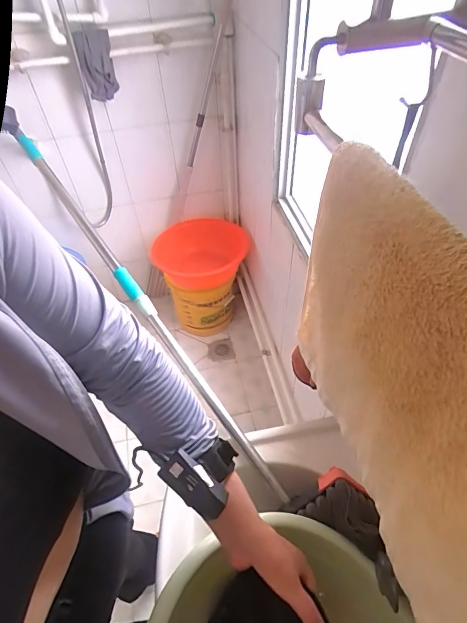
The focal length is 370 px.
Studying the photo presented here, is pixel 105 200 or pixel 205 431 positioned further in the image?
pixel 105 200

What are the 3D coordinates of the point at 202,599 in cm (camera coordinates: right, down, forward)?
(-4.1, 38.6, 49.5)

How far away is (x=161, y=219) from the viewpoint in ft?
4.972

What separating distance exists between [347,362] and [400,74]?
0.863 ft

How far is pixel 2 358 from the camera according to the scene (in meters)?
0.214

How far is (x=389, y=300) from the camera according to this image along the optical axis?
0.751 ft

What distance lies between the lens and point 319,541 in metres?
0.510

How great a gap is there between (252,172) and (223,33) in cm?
39.6

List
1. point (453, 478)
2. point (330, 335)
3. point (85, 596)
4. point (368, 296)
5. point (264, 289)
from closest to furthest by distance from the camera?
point (453, 478), point (368, 296), point (330, 335), point (85, 596), point (264, 289)

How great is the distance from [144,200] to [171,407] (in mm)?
1241

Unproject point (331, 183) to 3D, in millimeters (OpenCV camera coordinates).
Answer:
(72, -94, 272)

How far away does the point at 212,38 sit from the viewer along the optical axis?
3.334 ft

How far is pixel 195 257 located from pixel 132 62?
681 millimetres

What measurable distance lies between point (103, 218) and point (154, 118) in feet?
1.451

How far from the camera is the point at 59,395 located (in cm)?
24.8

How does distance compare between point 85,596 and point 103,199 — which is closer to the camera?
point 85,596

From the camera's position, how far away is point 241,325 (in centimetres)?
171.3

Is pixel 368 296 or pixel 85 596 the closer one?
pixel 368 296

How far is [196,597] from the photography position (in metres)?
0.495

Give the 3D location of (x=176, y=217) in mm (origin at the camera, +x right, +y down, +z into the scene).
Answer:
(-233, -382, 1506)

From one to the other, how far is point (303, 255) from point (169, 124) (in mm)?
706

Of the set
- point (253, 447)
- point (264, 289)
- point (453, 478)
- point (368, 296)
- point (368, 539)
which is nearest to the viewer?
point (453, 478)

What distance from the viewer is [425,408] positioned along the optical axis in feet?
0.695
